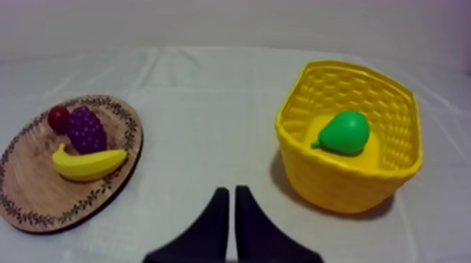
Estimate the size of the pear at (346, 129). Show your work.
True span ≈ 6.8 cm
Opposite edges: (337, 152), (354, 110)
Span in the image = √((354 - 337)² + (152 - 110)²) = 45 px
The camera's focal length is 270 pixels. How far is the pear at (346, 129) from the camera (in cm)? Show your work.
Distance from the camera = focal length · true span / span in the image = 270 · 6.8 / 45 = 40.8 cm
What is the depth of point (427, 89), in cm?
54.7
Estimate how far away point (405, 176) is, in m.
0.248
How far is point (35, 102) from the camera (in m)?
0.495
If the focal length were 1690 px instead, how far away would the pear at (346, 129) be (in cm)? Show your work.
Distance from the camera = focal length · true span / span in the image = 1690 · 6.8 / 45 = 255.4 cm
